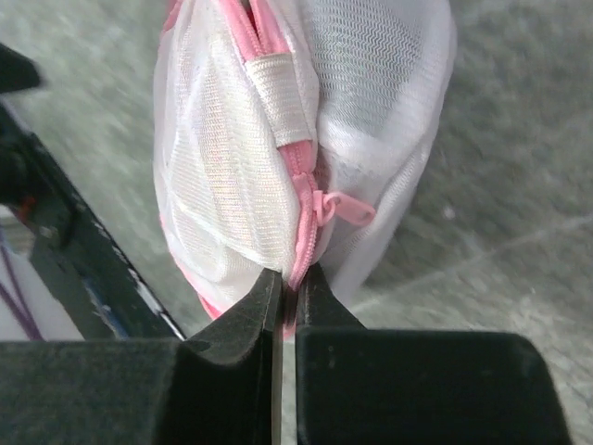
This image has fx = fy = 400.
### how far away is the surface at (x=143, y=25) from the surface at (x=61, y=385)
Roughly 0.348 m.

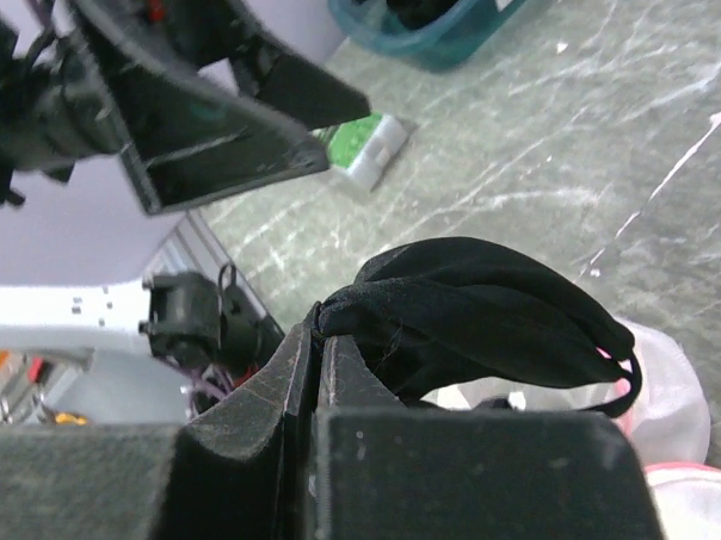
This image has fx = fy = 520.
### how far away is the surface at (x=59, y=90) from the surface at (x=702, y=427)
Roughly 0.414 m.

